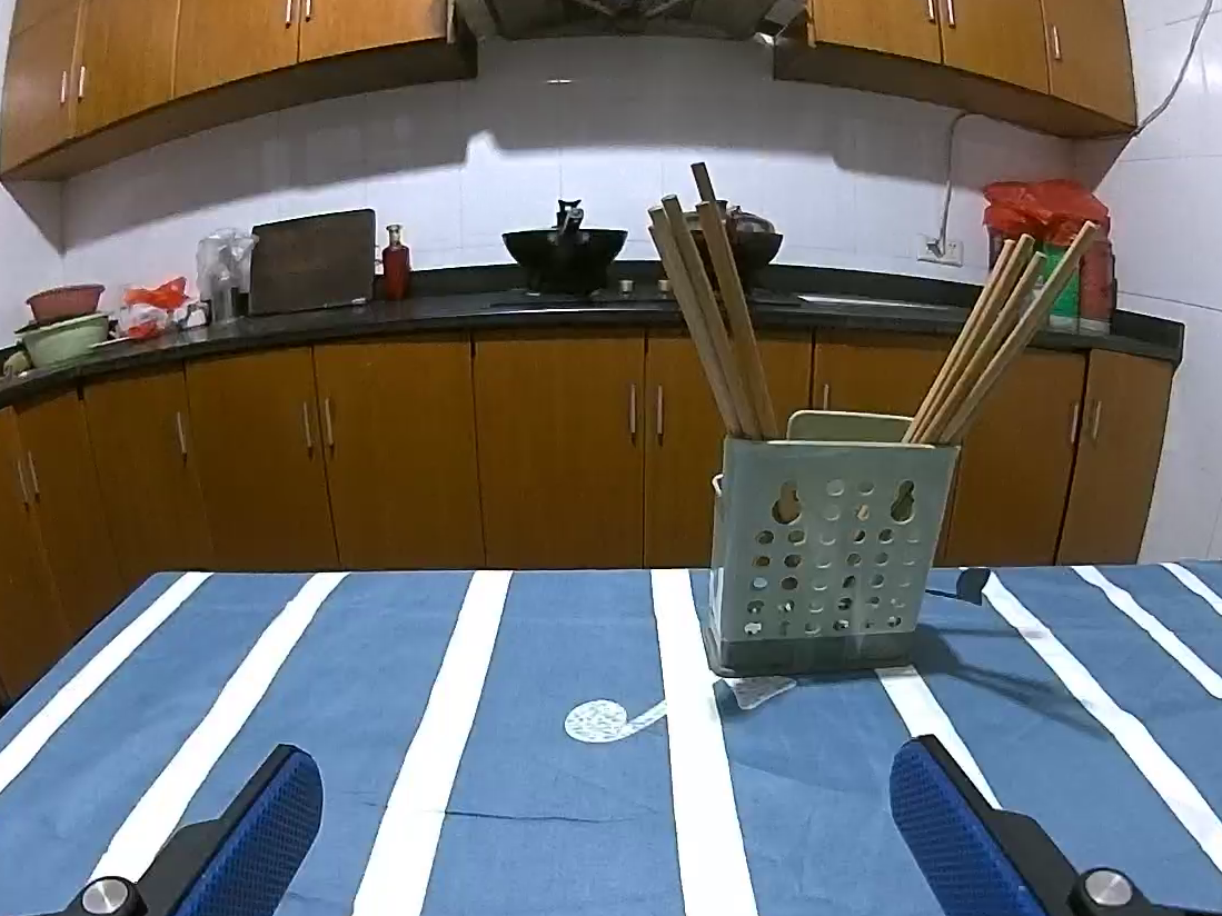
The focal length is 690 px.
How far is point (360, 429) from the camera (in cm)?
151.9
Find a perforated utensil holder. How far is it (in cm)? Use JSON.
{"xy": [828, 517], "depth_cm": 35.8}
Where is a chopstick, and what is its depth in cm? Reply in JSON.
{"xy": [711, 221], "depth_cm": 28.7}
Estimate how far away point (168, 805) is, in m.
0.275
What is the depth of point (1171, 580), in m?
0.501
